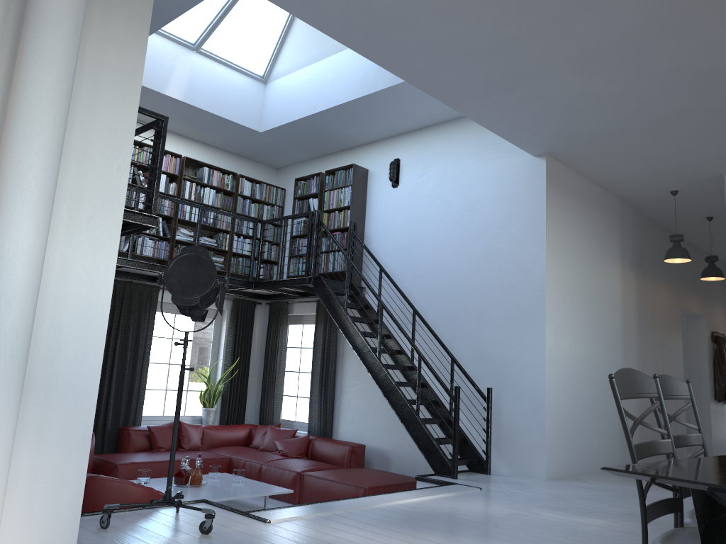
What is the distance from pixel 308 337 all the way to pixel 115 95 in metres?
6.10

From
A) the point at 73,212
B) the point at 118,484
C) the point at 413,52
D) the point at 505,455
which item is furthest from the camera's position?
the point at 505,455

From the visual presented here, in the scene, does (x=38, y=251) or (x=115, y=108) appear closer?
(x=38, y=251)

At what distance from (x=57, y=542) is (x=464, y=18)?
385 cm

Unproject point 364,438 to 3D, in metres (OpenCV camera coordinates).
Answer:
(0.02, 2.34, 7.69)

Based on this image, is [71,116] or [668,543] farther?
[71,116]

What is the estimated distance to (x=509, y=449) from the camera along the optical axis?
6351mm

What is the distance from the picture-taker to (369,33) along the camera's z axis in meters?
4.56

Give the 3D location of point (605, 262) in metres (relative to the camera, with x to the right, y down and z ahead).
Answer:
(2.92, 0.19, 7.57)

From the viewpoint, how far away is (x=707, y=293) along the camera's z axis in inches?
415

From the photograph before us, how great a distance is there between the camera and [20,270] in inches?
99.9

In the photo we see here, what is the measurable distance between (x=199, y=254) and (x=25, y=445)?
137 cm

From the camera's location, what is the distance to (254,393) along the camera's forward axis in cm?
926

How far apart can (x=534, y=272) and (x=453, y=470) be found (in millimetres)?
2170

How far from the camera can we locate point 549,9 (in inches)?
163

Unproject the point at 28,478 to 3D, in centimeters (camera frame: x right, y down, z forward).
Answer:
(-147, 102, 276)

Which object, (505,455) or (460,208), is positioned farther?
(460,208)

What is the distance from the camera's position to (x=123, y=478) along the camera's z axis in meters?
6.61

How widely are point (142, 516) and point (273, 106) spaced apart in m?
5.85

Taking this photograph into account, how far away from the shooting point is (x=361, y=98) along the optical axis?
7254mm

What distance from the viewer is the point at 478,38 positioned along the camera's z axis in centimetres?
454

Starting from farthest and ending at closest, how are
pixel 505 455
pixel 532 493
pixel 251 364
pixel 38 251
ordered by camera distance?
pixel 251 364
pixel 505 455
pixel 532 493
pixel 38 251

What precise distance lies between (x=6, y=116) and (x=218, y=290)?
5.07ft
